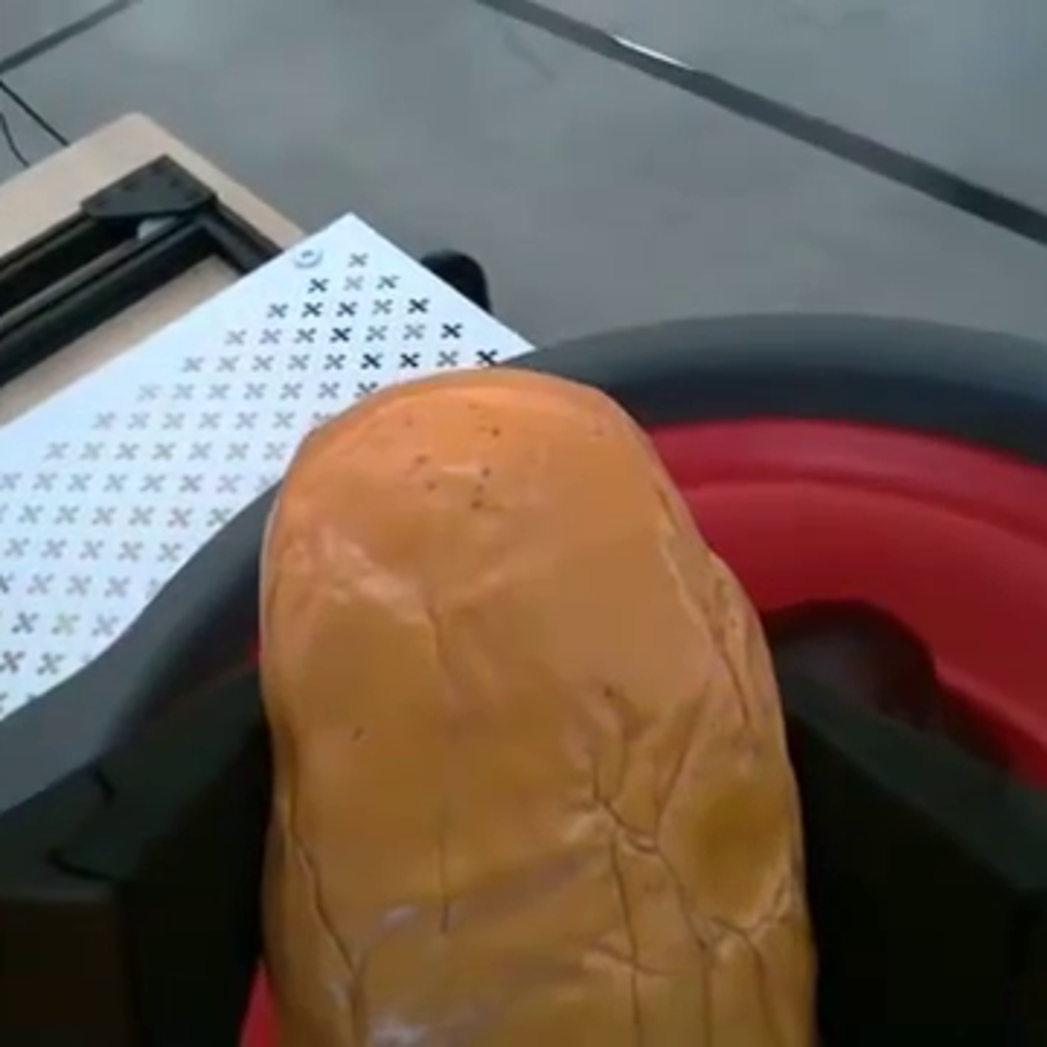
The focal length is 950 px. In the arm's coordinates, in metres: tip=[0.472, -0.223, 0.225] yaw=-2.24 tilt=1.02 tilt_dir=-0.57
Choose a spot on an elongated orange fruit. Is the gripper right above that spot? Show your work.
Elongated orange fruit: pixel (507, 725)
Where the gripper would land: (514, 688)
Offset right in the picture ≈ 0.001 m
Offset up in the picture ≈ -0.018 m
Picture right, in the arm's axes = (cos(yaw), sin(yaw)) = (cos(-2.24), sin(-2.24)) = (-0.620, -0.784)
Picture up, in the arm's axes = (-sin(yaw), cos(yaw)) = (0.784, -0.620)
Move = offset right × picture right + offset up × picture up = 0.001 × (-0.620, -0.784) + (-0.018) × (0.784, -0.620) = (-0.015, 0.010) m
Target = tip + move = (0.472, -0.223) + (-0.015, 0.010) = (0.457, -0.213) m
Distance to move = √((-0.015)² + 0.010²) = 0.018 m
Lined up (within 0.02 m)? 0.018 < 0.02, so yes
